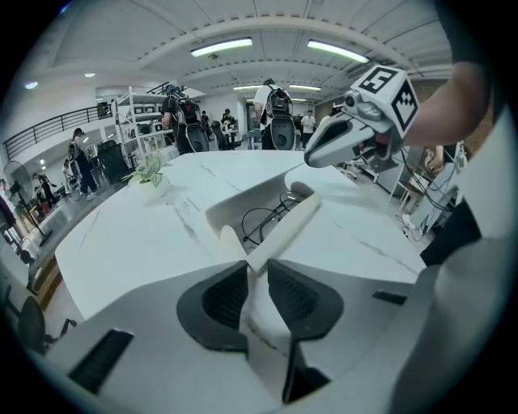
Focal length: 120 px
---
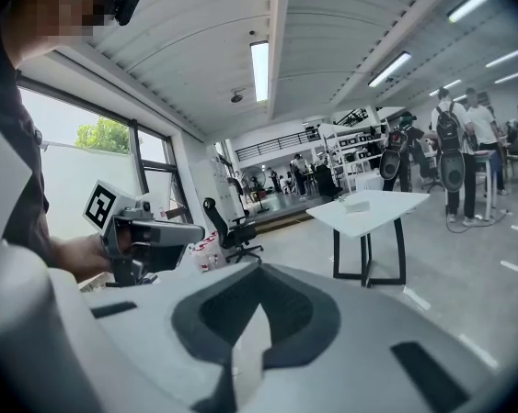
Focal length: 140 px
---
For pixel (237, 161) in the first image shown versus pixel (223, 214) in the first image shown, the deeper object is pixel (237, 161) in the first image shown.
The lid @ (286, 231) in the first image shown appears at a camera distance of fourteen centimetres.
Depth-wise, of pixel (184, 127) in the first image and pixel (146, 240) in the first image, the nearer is pixel (146, 240) in the first image.
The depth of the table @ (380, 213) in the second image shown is sixty-three centimetres.
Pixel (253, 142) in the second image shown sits four hundred forty-seven centimetres from the camera.
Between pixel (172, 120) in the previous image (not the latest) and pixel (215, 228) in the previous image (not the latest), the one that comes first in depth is pixel (215, 228) in the previous image (not the latest).
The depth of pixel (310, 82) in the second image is two hundred twelve centimetres.
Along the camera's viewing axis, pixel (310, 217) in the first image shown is seventeen centimetres out.
